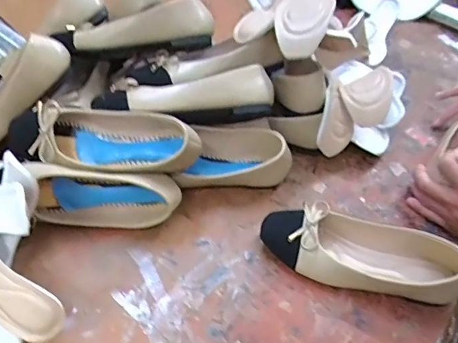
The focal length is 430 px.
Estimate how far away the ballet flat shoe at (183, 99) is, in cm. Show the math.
Edge pixels: (95, 108), (269, 77)
Actual size across the view ≈ 23.8 cm
Size in pixels = √((269 - 95)² + (108 - 77)²) = 177 px
Depth = focal length × actual size / size in pixels = 430 × 23.8 / 177 = 57.8 cm
